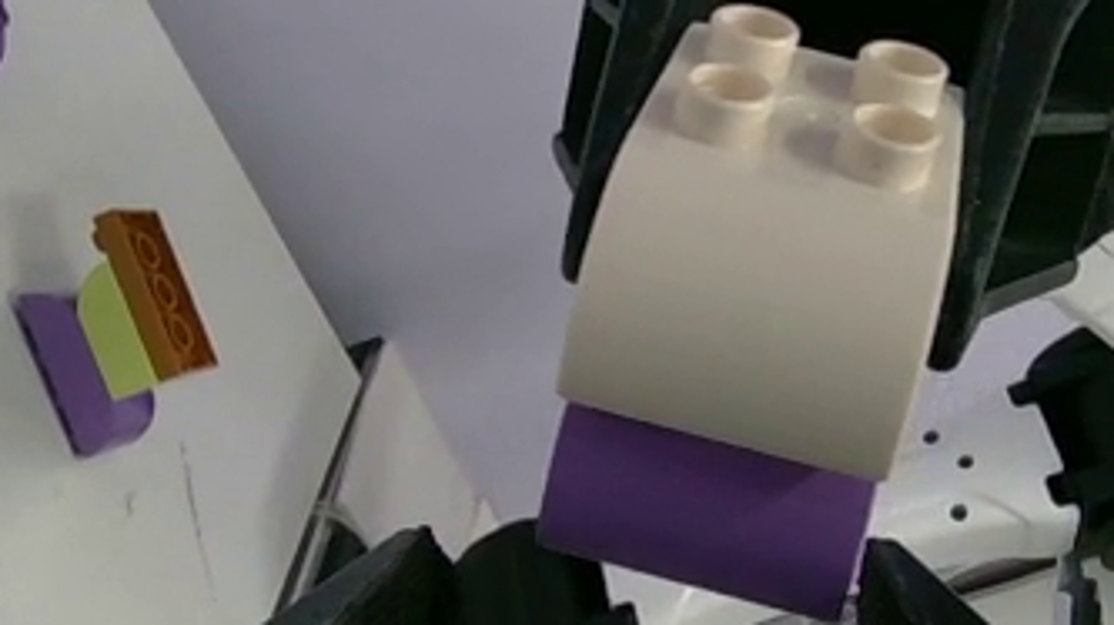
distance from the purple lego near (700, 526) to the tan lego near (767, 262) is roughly 1.1 inches
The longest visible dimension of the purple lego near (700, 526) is 1.2 inches.
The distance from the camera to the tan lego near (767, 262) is 4.6 inches.
